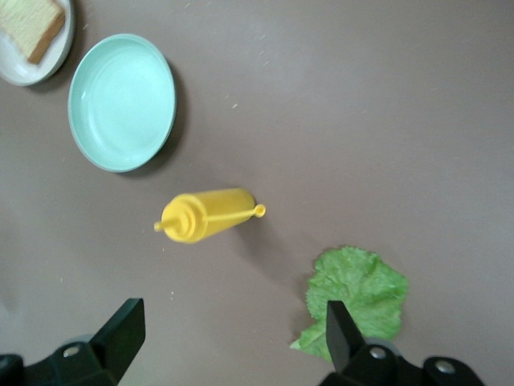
(1) If a pan meant to centre the crinkled green lettuce leaf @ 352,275 went the right way but far too far, which edge of the view would the crinkled green lettuce leaf drift toward, left or right?
a) left
b) right
Solution: a
(2) After a horizontal flip (left swapped with right), which half of the image would the crinkled green lettuce leaf be in, right or left?
a) left
b) right
Solution: a
(3) Counting everything to the gripper's left as seen by the camera, is the yellow squeeze bottle @ 193,216 one of the things counted?
a) yes
b) no
Solution: a
(4) If a horizontal line swept up the image from its bottom edge, which would it touch first, the yellow squeeze bottle @ 193,216 or the crinkled green lettuce leaf?
a) the yellow squeeze bottle
b) the crinkled green lettuce leaf
Solution: b
